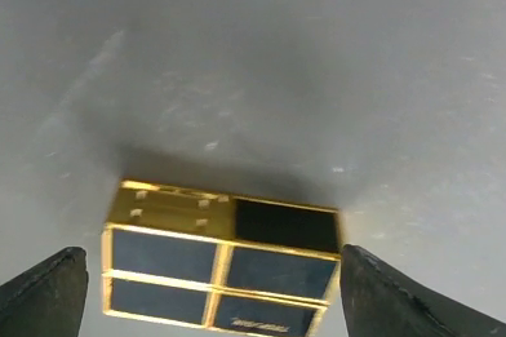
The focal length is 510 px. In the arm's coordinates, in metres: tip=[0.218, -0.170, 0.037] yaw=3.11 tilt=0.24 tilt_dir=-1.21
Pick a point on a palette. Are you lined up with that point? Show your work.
Palette: pixel (221, 258)
Where the gripper would land: (212, 248)
Error right in the picture ≈ 0.002 m
Error up in the picture ≈ -0.004 m
Picture right, in the arm's axes = (cos(yaw), sin(yaw)) = (cos(3.11), sin(3.11)) = (-1.000, 0.032)
Picture up, in the arm's axes = (-sin(yaw), cos(yaw)) = (-0.032, -1.000)
Move = error right × picture right + error up × picture up = 0.002 × (-1.000, 0.032) + (-0.004) × (-0.032, -1.000) = (-0.002, 0.004) m
Target = tip + move = (0.218, -0.170) + (-0.002, 0.004) = (0.216, -0.166) m
Distance to move = √((-0.002)² + 0.004²) = 0.004 m
Lined up (within 0.02 m)? 0.004 < 0.02, so yes
